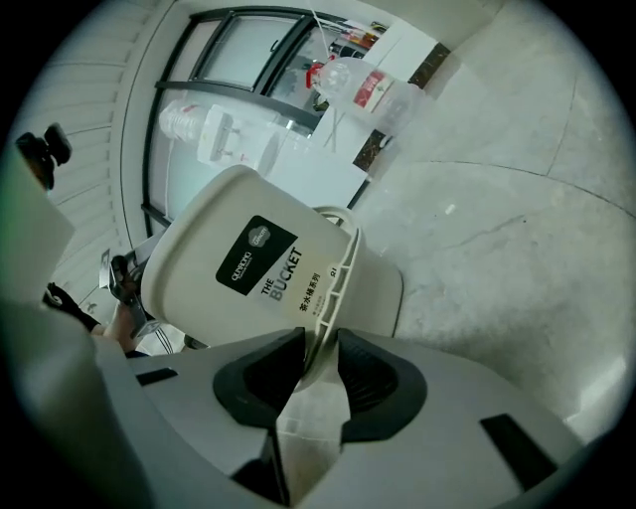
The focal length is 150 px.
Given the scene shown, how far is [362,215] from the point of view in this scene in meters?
0.469

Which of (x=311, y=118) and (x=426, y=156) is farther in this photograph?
(x=311, y=118)

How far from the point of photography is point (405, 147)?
14.88 inches

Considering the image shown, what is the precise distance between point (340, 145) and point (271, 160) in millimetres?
424

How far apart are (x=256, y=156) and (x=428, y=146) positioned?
0.652m

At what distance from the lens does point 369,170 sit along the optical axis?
0.731 m

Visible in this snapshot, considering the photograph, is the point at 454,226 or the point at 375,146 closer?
the point at 454,226

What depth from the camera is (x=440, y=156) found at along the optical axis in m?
0.191

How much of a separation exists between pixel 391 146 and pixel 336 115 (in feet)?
1.216

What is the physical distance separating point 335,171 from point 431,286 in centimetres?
58.2

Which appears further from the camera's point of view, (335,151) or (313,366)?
(335,151)

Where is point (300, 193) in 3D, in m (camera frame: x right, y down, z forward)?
(-0.088, -0.271, 0.634)

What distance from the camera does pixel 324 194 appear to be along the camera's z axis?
0.623 metres

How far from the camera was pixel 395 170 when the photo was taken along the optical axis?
1.236ft

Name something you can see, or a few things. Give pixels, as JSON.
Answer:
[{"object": "labelled container", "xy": [248, 268]}]

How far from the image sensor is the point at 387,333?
0.127m

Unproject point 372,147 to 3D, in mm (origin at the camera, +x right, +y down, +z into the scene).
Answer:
(291, -599, 710)

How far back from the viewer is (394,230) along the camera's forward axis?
0.243 meters
